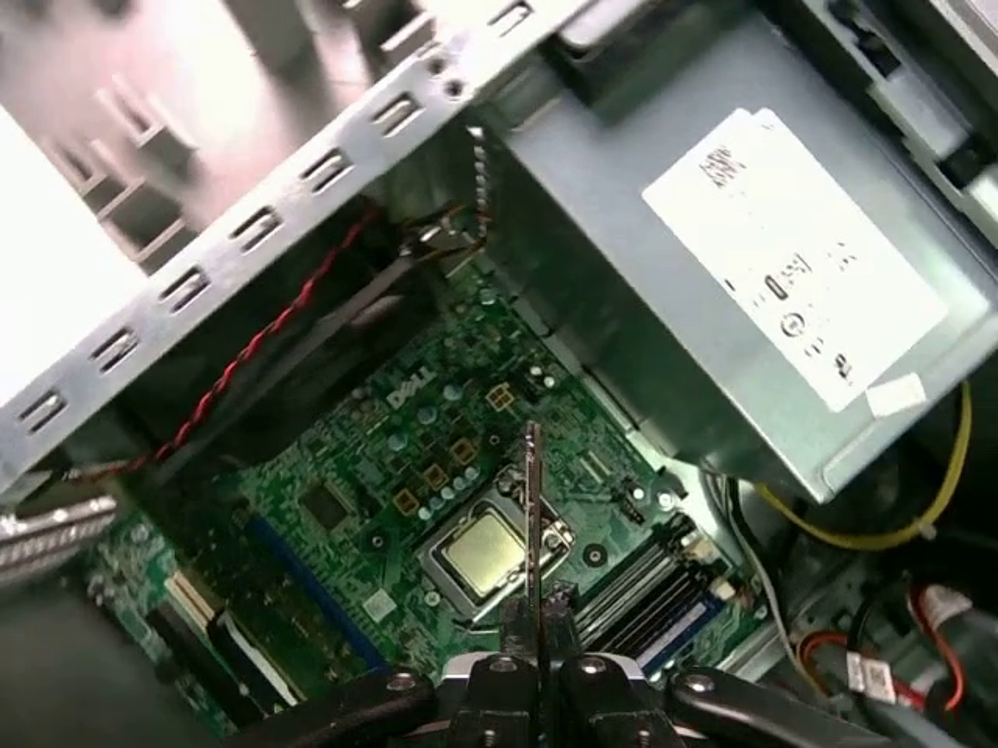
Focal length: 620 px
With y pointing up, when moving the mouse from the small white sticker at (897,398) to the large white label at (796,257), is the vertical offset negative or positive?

Positive.

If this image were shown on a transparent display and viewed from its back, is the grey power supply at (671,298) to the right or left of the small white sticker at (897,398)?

Right.

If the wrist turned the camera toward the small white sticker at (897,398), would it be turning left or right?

Right.

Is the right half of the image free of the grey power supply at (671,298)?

No.

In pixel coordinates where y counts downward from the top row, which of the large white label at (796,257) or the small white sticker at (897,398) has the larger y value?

The small white sticker.

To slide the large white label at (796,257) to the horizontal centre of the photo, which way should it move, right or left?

Left.

